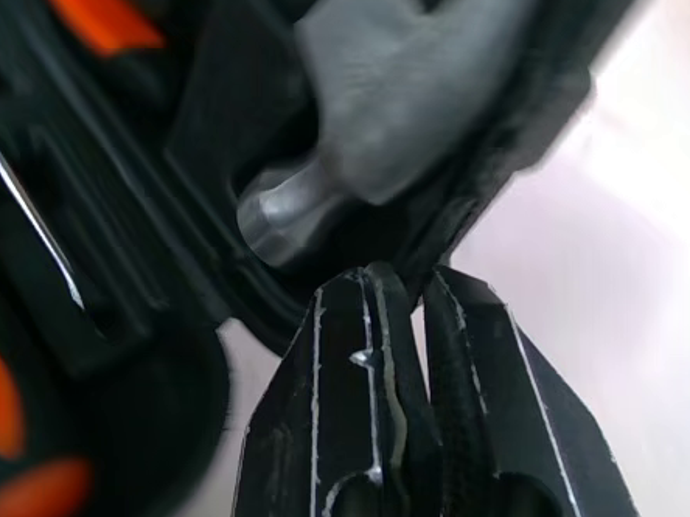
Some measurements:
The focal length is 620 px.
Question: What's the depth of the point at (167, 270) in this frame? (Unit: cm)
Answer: It's about 13.9 cm away.

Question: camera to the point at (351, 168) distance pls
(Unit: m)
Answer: Its depth is about 0.096 m.

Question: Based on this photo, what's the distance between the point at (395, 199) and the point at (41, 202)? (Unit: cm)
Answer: Just about 9.6 cm.

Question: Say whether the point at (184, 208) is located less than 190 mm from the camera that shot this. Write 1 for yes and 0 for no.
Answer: 1

